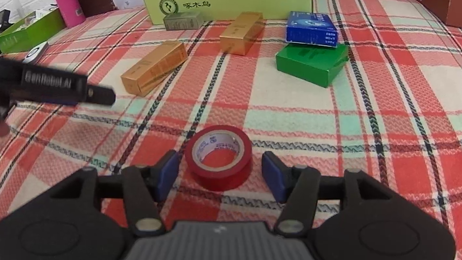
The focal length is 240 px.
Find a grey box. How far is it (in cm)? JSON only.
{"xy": [183, 21], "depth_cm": 35.9}
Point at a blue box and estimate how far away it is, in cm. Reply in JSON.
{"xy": [312, 29], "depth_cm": 22.7}
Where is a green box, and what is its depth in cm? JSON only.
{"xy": [313, 63], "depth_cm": 21.9}
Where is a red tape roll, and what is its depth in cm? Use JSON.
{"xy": [219, 157], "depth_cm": 15.1}
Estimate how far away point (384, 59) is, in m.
0.235
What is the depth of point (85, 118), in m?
0.242
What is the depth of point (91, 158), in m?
0.193
